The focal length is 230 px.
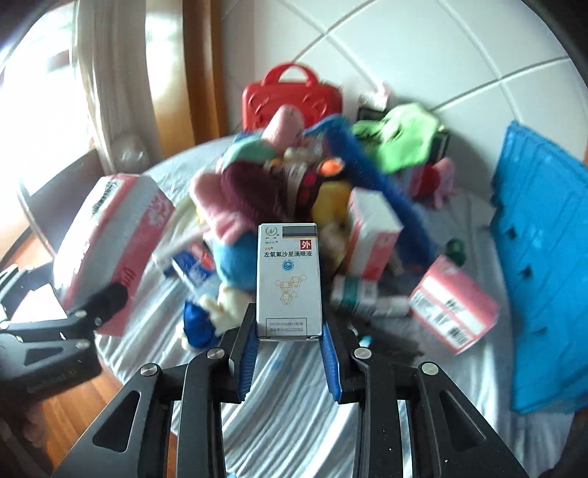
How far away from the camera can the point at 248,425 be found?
0.613ft

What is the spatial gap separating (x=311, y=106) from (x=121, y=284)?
607 millimetres

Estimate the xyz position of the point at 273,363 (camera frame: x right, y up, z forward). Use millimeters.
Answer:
(-20, -132, 241)

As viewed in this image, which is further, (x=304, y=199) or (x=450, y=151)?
(x=450, y=151)

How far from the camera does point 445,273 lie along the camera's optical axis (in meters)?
0.229

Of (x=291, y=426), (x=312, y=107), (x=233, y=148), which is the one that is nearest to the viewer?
(x=291, y=426)

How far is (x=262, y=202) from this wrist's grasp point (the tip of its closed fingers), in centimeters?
14.5

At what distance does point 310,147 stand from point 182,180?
14.75 inches

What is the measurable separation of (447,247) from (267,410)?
0.398 meters

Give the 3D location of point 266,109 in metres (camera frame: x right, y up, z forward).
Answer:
(-0.071, 0.406, 0.562)

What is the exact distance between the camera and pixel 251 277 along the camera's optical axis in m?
0.259

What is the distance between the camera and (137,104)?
100.5 centimetres

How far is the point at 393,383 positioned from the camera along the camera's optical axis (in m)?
0.056

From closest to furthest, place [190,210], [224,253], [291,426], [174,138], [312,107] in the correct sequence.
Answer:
1. [291,426]
2. [224,253]
3. [190,210]
4. [312,107]
5. [174,138]

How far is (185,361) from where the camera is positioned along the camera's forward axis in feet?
0.772

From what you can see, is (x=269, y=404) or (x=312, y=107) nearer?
(x=269, y=404)

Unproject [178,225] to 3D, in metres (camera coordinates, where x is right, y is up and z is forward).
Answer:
(-0.226, 0.050, 0.418)

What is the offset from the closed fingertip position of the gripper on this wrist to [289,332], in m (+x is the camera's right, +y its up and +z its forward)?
(-0.002, -0.001, -0.031)

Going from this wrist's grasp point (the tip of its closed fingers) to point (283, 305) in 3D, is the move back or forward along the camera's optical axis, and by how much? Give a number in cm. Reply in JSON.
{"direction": "back", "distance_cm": 2.6}

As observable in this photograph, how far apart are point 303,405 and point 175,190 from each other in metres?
0.550

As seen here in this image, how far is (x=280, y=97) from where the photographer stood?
0.534m

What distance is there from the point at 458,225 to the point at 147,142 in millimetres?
1623

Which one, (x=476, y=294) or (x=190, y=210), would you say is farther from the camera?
(x=190, y=210)

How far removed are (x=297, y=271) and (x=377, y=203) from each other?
21.4 cm

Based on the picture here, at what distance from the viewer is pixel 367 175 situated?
0.341 meters

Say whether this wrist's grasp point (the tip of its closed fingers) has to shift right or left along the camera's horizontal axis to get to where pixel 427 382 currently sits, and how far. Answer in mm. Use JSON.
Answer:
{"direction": "right", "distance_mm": 42}

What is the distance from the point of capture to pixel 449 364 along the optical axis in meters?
0.223
